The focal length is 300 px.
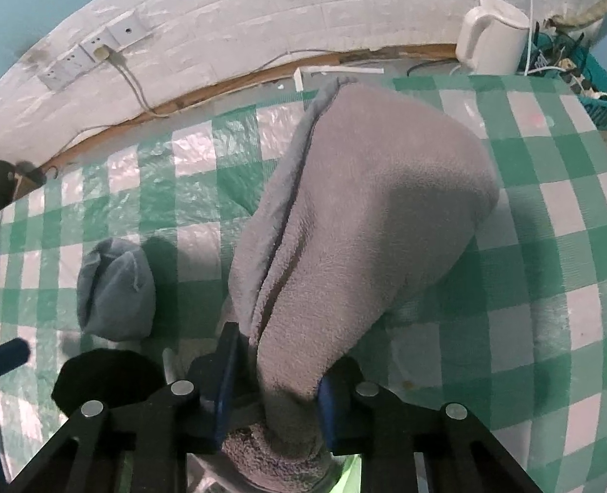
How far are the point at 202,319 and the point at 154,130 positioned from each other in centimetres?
76.4

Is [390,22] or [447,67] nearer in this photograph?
[390,22]

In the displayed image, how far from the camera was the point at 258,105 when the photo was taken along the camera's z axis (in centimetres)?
17.8

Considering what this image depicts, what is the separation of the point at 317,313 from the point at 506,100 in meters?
0.199

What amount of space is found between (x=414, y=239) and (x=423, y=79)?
0.125 m

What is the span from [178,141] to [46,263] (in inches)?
6.27

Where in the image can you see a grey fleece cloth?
(361, 214)

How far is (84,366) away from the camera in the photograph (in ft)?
0.412

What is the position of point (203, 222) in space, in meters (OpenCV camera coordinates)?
(-0.062, -0.015, 0.179)

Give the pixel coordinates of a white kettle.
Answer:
[489,34]

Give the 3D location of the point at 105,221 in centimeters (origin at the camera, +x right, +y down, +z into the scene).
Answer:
(-14.6, -2.0, 18.8)

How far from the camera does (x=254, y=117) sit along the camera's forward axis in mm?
178

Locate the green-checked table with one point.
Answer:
(554,243)

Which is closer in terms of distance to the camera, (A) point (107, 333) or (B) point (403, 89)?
(A) point (107, 333)

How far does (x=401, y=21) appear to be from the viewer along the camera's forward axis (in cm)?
55.7

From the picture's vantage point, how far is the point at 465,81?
6.45 inches

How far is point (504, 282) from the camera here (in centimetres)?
14.4

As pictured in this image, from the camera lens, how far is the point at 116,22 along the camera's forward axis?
0.431 m

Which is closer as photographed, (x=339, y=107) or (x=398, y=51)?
(x=339, y=107)

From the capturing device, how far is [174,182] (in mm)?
184
